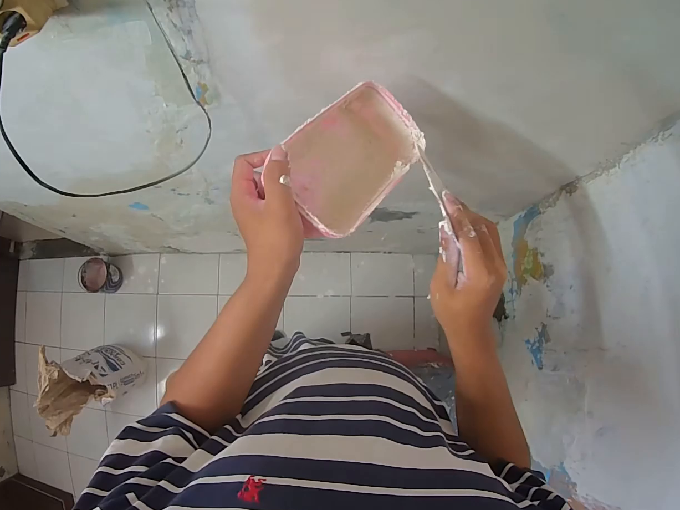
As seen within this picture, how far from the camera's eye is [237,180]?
330 mm

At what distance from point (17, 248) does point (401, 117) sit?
2126 millimetres

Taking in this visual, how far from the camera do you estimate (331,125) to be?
0.417 meters

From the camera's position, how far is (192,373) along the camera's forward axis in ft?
1.062

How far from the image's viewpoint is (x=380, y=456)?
232 millimetres

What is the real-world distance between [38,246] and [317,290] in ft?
5.288

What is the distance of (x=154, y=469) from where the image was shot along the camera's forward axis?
21.1 cm

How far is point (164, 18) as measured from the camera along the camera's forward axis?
0.906ft

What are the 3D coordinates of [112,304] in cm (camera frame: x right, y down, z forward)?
(-107.7, 21.9, 135.5)

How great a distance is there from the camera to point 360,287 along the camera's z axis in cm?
151.3

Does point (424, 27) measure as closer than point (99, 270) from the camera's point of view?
Yes

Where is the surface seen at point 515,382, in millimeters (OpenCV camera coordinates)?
(568, 379, 921)

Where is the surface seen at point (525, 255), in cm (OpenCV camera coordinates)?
(57.2, -1.3, 94.1)

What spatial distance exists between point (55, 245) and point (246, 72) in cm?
170.6

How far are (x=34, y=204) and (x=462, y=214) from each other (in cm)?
107.5

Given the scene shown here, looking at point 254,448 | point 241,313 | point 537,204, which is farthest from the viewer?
point 537,204

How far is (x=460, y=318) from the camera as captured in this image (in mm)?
322

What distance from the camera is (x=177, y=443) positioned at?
10.36 inches

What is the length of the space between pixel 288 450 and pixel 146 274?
146.9 cm

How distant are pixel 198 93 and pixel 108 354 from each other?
3.886 ft

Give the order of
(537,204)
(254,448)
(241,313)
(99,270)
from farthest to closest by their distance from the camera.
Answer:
(99,270), (537,204), (241,313), (254,448)

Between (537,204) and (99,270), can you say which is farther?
(99,270)
